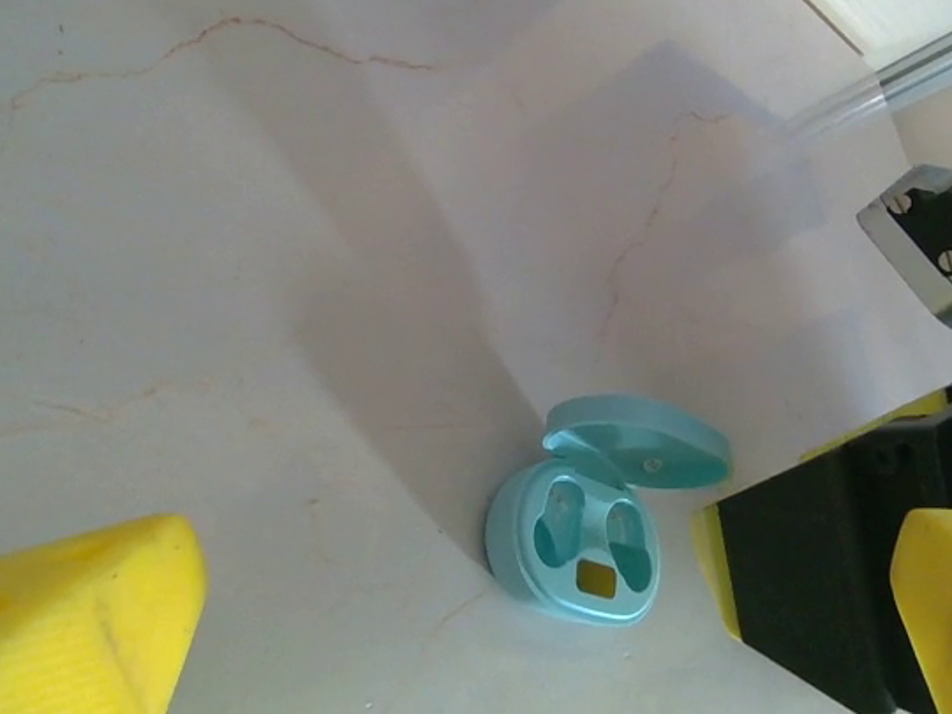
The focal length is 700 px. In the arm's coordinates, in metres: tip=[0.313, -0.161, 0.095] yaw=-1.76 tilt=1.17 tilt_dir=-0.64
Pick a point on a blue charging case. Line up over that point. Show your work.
Blue charging case: at (572, 533)
Where the gripper would land: (269, 600)
Error right in the picture ≈ 0.073 m
Error up in the picture ≈ 0.021 m
Picture right, in the arm's axes = (cos(yaw), sin(yaw)) = (cos(-1.76), sin(-1.76)) = (-0.188, -0.982)
Picture up, in the arm's axes = (-sin(yaw), cos(yaw)) = (0.982, -0.188)
Move = error right × picture right + error up × picture up = 0.073 × (-0.188, -0.982) + 0.021 × (0.982, -0.188) = (0.007, -0.076) m
Goal = tip + move = (0.313, -0.161) + (0.007, -0.076) = (0.320, -0.237) m
Length of the move = √(0.007² + (-0.076)²) = 0.076 m
Lined up to begin with (within 0.02 m)? 0.076 ≥ 0.02, so no
